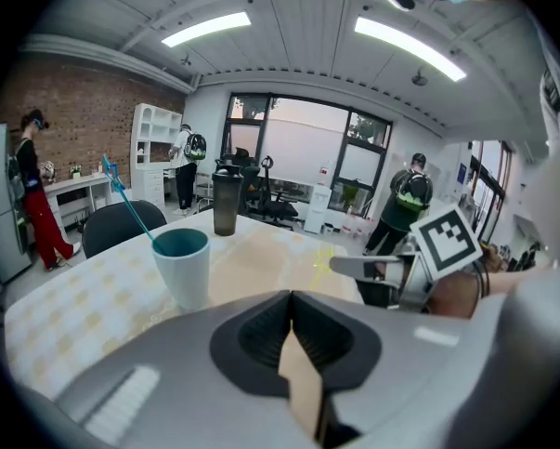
Tell me how far into the scene the spot at 205,208 sits, measured from the camera. (in centimeters) A rough figure will do. Answer in a sentence.
=> Its depth is about 149cm.
From this vantage point, how far off is the spot at 383,288, in centimeters? A rough figure will do. Tell me briefly.
=> Around 15cm.
Relative to the spot at 236,263, how far back does the spot at 240,99 sit, in centimeters? A rough figure will do. Answer in a sentence.
=> The spot at 240,99 sits 207cm further back.
